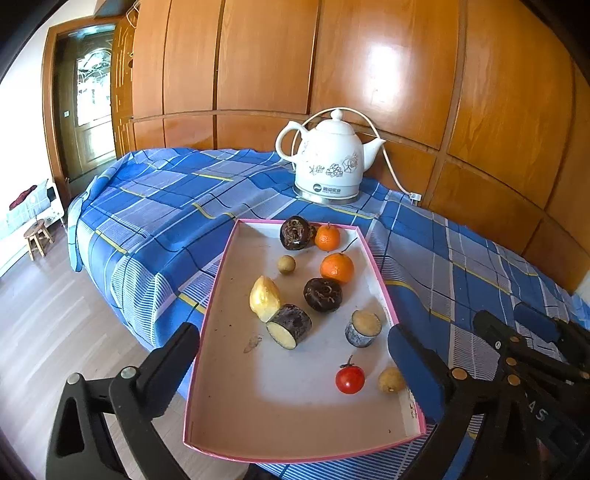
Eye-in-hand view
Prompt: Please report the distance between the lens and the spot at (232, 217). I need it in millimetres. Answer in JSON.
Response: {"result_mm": 362}

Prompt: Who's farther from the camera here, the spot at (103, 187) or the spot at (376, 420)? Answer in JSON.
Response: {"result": "spot at (103, 187)"}

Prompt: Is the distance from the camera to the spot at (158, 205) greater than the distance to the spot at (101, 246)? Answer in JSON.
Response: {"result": true}

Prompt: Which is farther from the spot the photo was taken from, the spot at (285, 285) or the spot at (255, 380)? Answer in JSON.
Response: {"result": "spot at (285, 285)"}

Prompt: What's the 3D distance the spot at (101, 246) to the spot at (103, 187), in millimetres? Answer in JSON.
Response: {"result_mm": 354}

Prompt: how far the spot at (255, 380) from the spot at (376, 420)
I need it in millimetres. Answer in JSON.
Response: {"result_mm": 116}

